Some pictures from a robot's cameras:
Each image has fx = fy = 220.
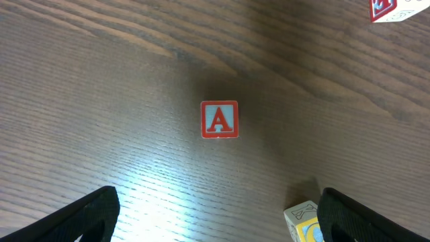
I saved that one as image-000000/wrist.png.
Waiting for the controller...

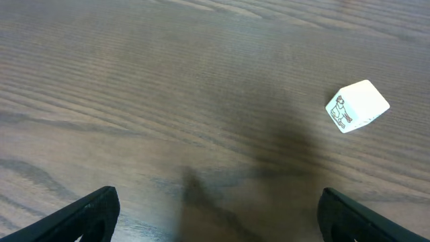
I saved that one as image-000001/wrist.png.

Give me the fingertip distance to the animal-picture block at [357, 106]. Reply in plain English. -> It's 145 mm.
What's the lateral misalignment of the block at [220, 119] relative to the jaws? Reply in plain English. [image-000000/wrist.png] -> 3 mm right, more or less.
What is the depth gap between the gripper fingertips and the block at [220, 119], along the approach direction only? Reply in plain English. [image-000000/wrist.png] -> 87 mm more.
